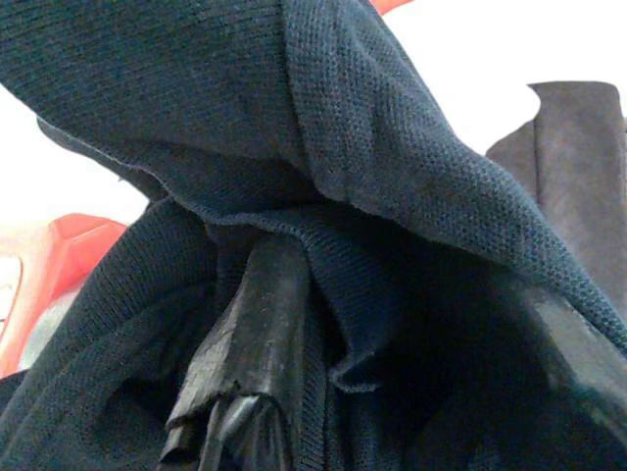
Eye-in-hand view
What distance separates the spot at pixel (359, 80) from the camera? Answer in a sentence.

The range from the camera to the spot at pixel (359, 80) is 6.4 cm.

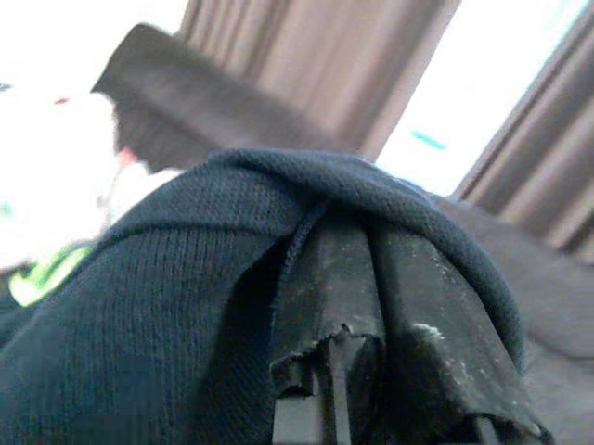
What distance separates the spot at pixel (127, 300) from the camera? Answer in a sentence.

The range from the camera to the spot at pixel (127, 300) is 6.7 cm.

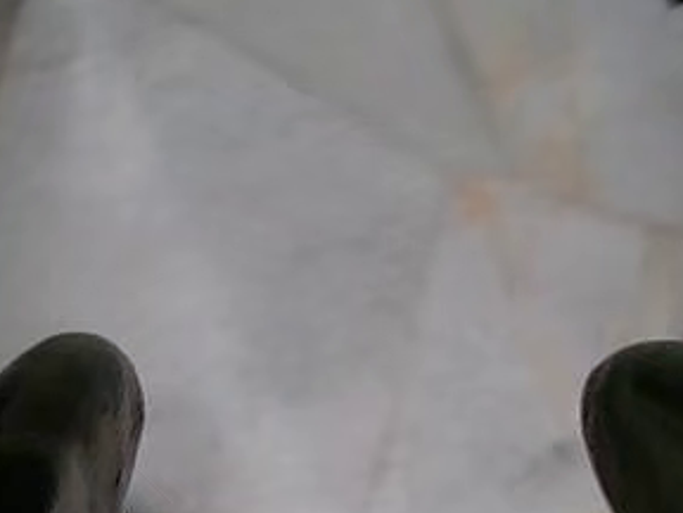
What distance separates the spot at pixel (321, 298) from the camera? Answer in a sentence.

The range from the camera to the spot at pixel (321, 298) is 64.5 cm.

